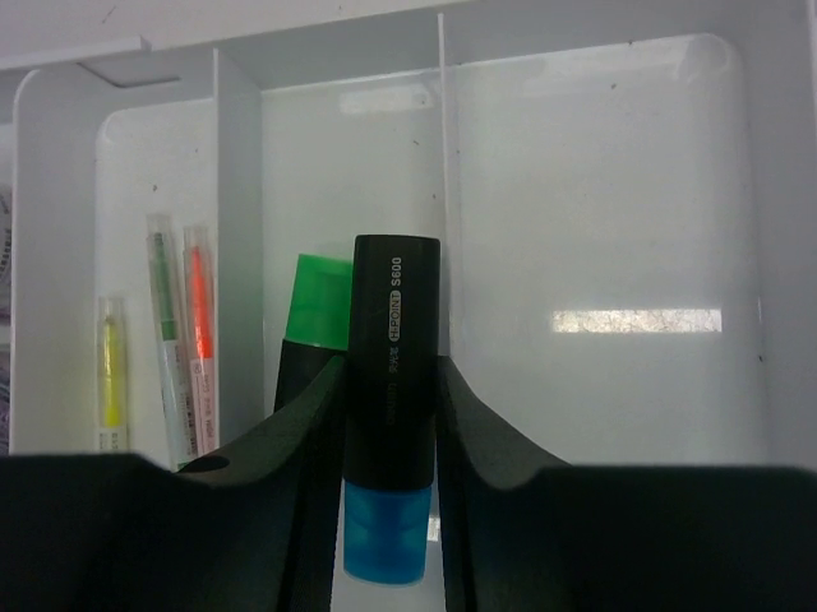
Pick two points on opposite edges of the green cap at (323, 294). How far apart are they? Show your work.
Actual size ≈ 3.2 cm
Opposite edges: (315, 346), (329, 259)
Size in the image = √((329 - 315)² + (346 - 259)²) = 88 px
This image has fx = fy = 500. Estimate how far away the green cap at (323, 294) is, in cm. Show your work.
Depth = focal length · actual size / size in the image = 500 · 3.2 / 88 = 18.2 cm
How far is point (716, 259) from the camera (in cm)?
16.5
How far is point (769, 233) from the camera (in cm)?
16.1
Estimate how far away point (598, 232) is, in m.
0.173
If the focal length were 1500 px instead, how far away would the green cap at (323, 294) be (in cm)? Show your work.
Depth = focal length · actual size / size in the image = 1500 · 3.2 / 88 = 54.5 cm
